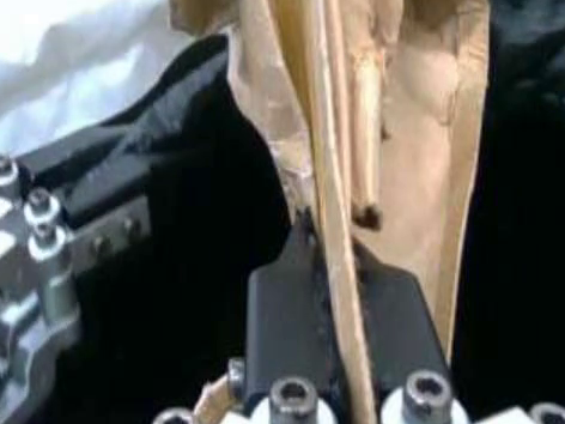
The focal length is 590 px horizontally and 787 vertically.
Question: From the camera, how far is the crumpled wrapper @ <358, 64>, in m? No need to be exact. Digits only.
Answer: 0.13

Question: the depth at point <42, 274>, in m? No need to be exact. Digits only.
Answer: 0.15

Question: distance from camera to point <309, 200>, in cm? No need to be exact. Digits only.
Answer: 13

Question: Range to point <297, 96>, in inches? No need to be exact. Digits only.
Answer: 5

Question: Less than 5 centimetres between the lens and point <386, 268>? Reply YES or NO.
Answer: NO

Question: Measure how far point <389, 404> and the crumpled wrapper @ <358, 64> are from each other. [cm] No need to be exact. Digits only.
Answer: 6

